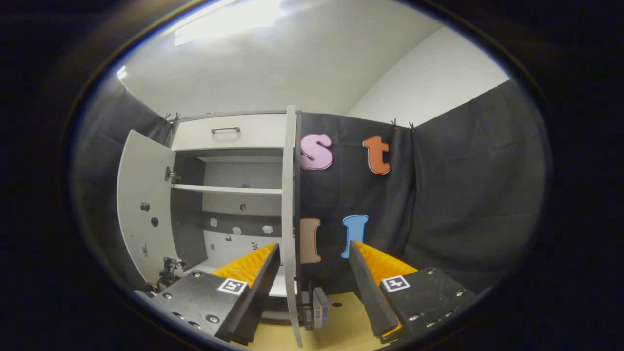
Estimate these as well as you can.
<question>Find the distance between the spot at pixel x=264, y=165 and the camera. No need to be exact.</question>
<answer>Roughly 74 centimetres.</answer>
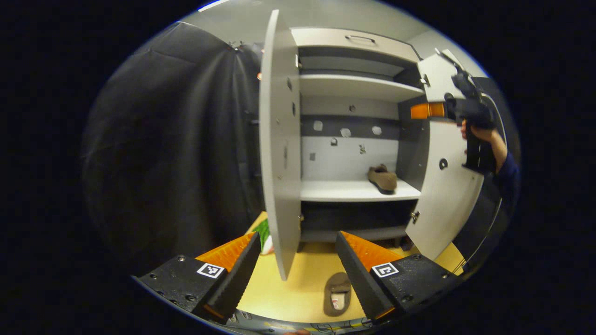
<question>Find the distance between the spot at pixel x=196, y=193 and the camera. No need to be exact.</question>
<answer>Roughly 49 centimetres.</answer>
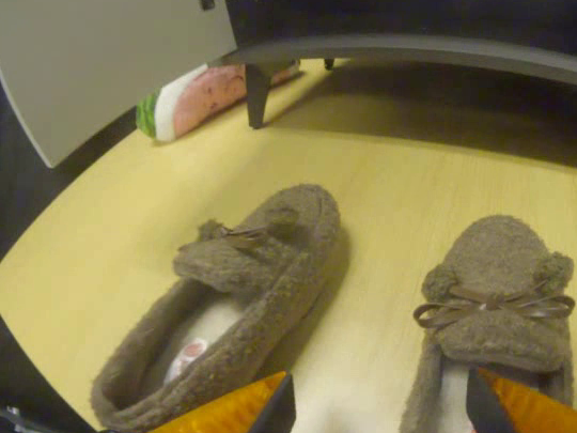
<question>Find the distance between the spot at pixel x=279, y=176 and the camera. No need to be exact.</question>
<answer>Roughly 35 centimetres.</answer>
